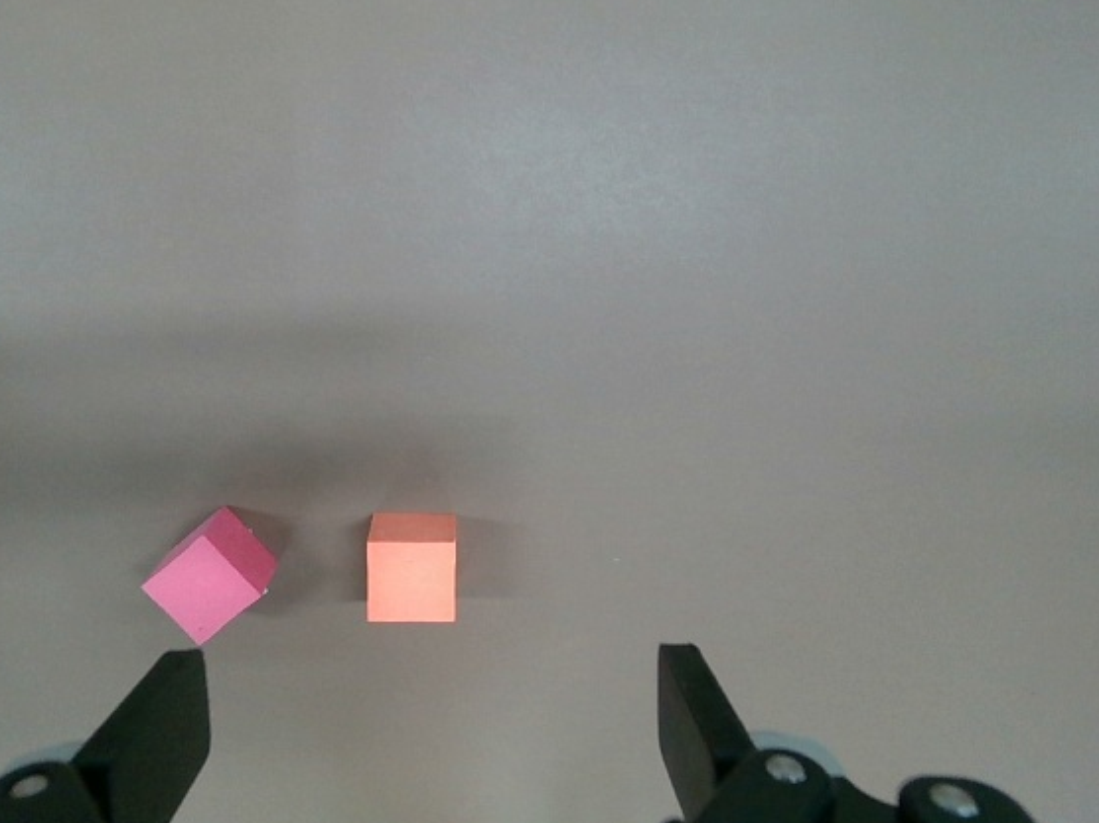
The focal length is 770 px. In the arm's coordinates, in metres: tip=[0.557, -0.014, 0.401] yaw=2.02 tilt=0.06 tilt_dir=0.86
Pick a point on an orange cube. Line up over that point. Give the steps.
Orange cube: at (415, 567)
Spot straight below the gripper: (450, 369)
Gap right in the picture ≈ -0.026 m
Gap up in the picture ≈ -0.128 m
Picture right, in the arm's axes = (cos(yaw), sin(yaw)) = (cos(2.02), sin(2.02)) = (-0.434, 0.901)
Picture up, in the arm's axes = (-sin(yaw), cos(yaw)) = (-0.901, -0.434)
Move = gap right * picture right + gap up * picture up = -0.026 * (-0.434, 0.901) + (-0.128) * (-0.901, -0.434) = (0.127, 0.032) m
New position = tip + move = (0.557, -0.014) + (0.127, 0.032) = (0.684, 0.018) m
Length of the move = sqrt(0.127^2 + 0.032^2) = 0.131 m
Lined up already (within 0.02 m)? 0.131 >= 0.02, so no
